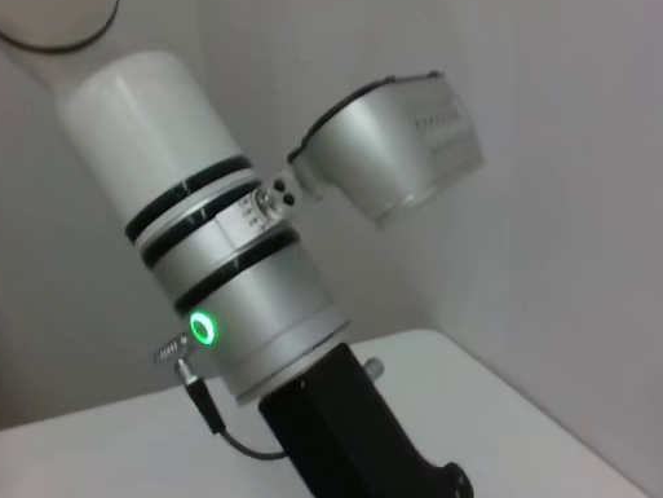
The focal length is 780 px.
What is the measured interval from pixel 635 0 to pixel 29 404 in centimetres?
105.8

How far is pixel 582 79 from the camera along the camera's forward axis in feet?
2.097

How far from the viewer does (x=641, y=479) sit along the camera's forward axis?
2.208 ft

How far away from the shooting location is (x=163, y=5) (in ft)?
3.770

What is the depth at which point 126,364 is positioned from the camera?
1.231 meters

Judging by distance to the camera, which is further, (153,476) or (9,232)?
(9,232)

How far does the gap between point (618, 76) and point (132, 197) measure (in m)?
0.417

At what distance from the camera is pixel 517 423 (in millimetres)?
771

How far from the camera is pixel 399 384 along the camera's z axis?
0.840m

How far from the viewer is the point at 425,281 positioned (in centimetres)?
93.3

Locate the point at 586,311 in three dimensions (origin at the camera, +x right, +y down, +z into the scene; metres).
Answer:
(0.223, 0.054, 0.693)

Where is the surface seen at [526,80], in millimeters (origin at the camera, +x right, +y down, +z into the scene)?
(173, -149, 699)

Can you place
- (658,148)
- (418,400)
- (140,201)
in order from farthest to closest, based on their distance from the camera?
(418,400), (658,148), (140,201)

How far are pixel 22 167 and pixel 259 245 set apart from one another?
832mm

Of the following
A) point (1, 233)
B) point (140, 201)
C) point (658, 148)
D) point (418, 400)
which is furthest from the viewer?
point (1, 233)

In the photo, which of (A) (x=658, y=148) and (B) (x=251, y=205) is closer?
(B) (x=251, y=205)

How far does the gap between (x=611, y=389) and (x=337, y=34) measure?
0.541 meters

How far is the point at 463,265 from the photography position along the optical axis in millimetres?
853

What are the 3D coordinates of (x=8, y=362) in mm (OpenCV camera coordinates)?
(-496, 175, 1205)

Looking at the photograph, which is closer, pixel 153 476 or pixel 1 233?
pixel 153 476

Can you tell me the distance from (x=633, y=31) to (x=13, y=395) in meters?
1.047

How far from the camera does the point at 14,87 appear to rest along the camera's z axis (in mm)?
1006

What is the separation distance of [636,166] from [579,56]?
0.335ft
